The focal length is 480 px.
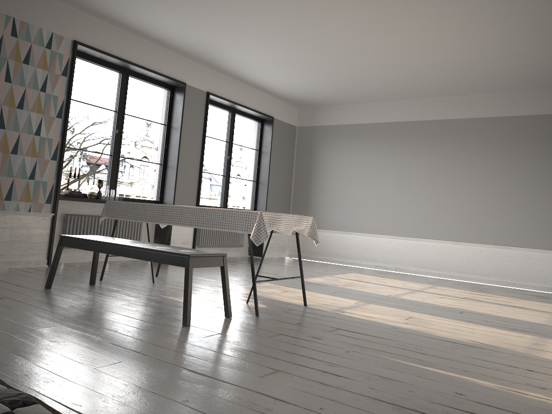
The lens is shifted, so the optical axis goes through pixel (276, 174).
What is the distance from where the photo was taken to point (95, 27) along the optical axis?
5.83 metres

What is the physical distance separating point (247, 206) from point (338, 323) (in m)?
5.58

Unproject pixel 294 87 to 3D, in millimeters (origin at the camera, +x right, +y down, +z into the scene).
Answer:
(311, -1493, 8203)

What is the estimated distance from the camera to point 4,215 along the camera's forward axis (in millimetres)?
4969

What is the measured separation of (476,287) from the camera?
676 cm

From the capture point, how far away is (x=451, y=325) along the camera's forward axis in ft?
12.5

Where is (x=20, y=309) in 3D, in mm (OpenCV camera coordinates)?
(-1718, 905, 3203)

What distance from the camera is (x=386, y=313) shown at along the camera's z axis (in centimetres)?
413

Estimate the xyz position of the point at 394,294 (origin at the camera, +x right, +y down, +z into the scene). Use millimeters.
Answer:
(1340, 1349, 5377)

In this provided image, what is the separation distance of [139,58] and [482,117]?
5.36 metres

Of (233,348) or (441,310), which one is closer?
(233,348)

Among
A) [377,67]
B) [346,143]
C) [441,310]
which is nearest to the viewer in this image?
[441,310]

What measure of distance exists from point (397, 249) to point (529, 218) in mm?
2111

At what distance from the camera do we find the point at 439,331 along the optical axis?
11.7ft

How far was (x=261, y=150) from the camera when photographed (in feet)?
29.5

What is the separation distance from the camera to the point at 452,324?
152 inches

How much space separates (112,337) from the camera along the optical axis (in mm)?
2697

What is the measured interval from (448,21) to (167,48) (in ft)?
12.3

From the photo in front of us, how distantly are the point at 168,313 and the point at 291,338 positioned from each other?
0.97m

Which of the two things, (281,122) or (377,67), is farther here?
(281,122)

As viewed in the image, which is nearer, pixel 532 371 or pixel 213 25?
pixel 532 371

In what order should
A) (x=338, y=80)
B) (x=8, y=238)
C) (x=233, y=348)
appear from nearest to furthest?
(x=233, y=348)
(x=8, y=238)
(x=338, y=80)

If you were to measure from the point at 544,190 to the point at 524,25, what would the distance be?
302cm
